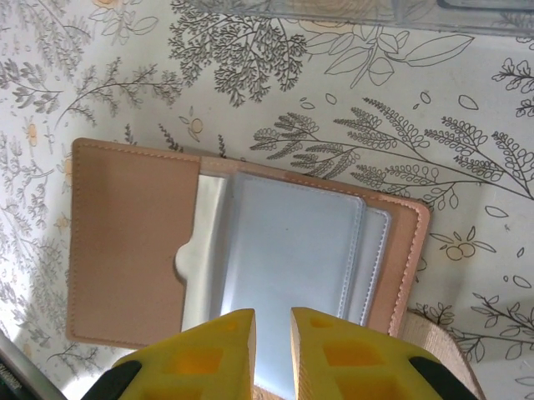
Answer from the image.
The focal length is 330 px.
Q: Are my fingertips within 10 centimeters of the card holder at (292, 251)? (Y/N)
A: Y
